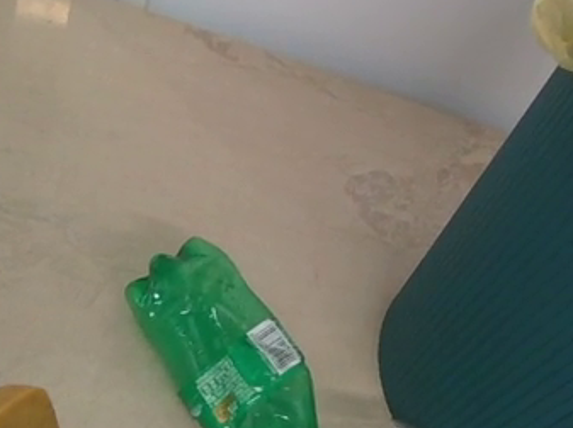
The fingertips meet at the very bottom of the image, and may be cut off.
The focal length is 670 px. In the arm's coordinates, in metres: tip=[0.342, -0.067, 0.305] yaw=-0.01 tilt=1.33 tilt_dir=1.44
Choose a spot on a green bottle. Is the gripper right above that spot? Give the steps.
Green bottle: at (240, 376)
Where the gripper would land: below the picture
Gap right in the picture ~ 0.038 m
Gap up in the picture ~ 0.149 m
Picture right, in the arm's axes = (cos(yaw), sin(yaw)) = (cos(-0.01), sin(-0.01)) = (1.000, -0.010)
Picture up, in the arm's axes = (-sin(yaw), cos(yaw)) = (0.010, 1.000)
Move = gap right * picture right + gap up * picture up = 0.038 * (1.000, -0.010) + 0.149 * (0.010, 1.000) = (0.039, 0.149) m
Goal = tip + move = (0.342, -0.067) + (0.039, 0.149) = (0.381, 0.082) m
Distance to move = sqrt(0.039**2 + 0.149**2) = 0.154 m
Lined up (within 0.02 m)? 0.154 >= 0.02, so no
